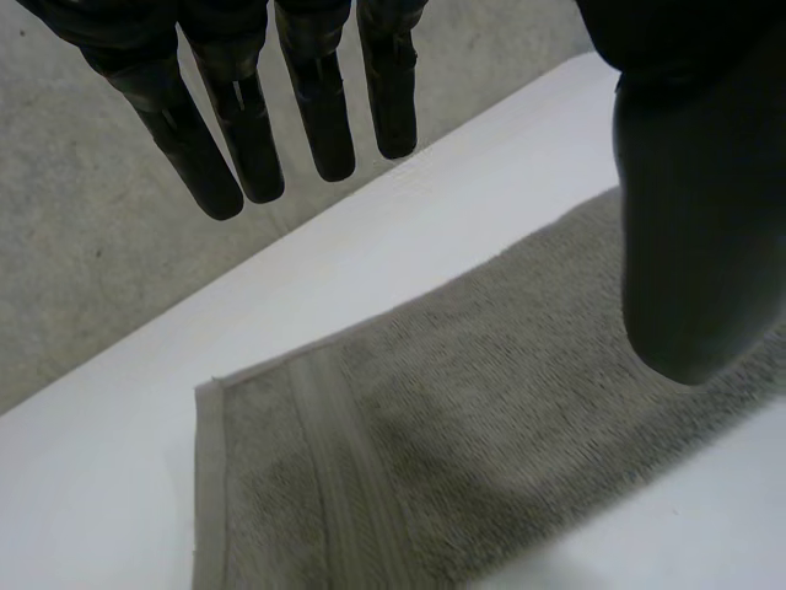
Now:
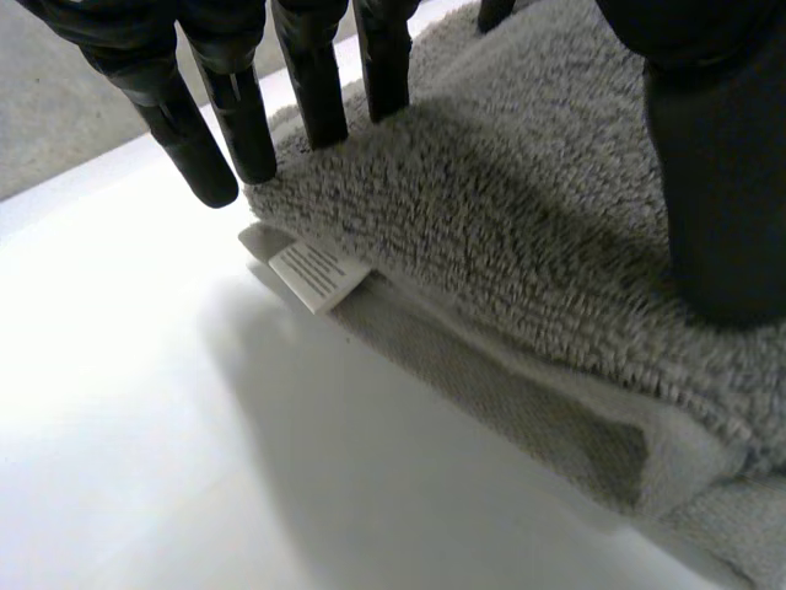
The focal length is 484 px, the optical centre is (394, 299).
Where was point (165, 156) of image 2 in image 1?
[313, 259]
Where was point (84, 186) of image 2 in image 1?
[247, 289]
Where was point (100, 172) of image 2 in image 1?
[256, 276]
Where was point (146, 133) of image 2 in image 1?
[280, 239]
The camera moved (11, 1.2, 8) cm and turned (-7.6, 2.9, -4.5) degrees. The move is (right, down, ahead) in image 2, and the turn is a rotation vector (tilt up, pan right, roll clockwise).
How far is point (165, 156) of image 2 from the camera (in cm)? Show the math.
In image 1: (313, 259)
Lens distortion: small
With the camera's turn undone = (313, 259) rotated by (7.6, -2.9, 4.5) degrees = (292, 185)
Shift in x = 292 − 165 = 127 px
Pixels from centre = 292 − 394 = -102 px
Depth = (focal length × move right − pixels from centre × move ahead) ÷ shift = (484 × 11 − (-102) × 8) ÷ 127 = (5324 − (-816)) ÷ 127 = 6140 ÷ 127 = 48.3 cm
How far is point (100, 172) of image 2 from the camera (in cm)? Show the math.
In image 1: (256, 276)
Lens distortion: small
With the camera's turn undone = (256, 276) rotated by (7.6, -2.9, 4.5) degrees = (231, 198)
Shift in x = 231 − 100 = 131 px
Pixels from centre = 231 − 394 = -163 px
Depth = (focal length × move right − pixels from centre × move ahead) ÷ shift = (484 × 11 − (-163) × 8) ÷ 131 = (5324 − (-1304)) ÷ 131 = 6628 ÷ 131 = 50.6 cm
